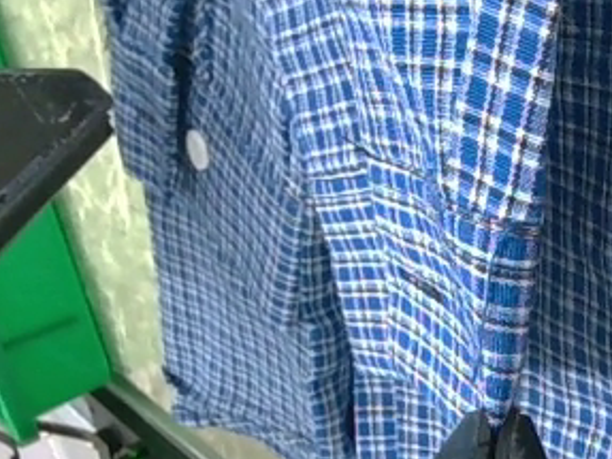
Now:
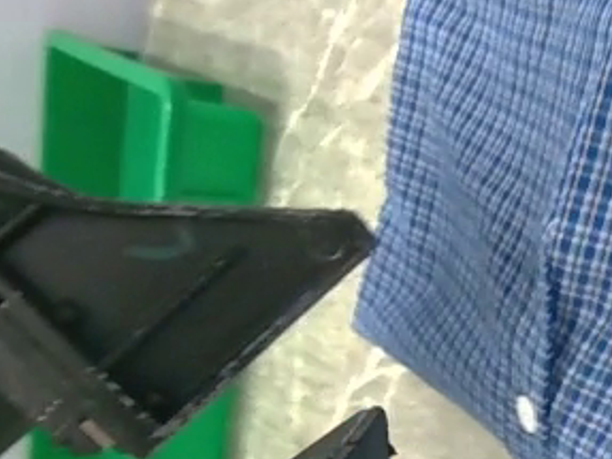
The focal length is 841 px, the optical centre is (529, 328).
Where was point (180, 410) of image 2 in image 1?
moved
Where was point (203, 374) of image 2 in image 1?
moved
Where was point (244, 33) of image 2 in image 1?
out of view
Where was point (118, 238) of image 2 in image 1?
out of view
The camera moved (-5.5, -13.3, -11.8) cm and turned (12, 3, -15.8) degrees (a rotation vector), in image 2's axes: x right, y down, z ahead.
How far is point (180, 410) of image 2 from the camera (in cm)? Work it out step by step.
Same point in image 1: it moved, so can't triangulate
Estimated depth ≈ 21.5 cm
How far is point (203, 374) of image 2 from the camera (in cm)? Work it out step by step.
Same point in image 1: it moved, so can't triangulate
Estimated depth ≈ 22.3 cm
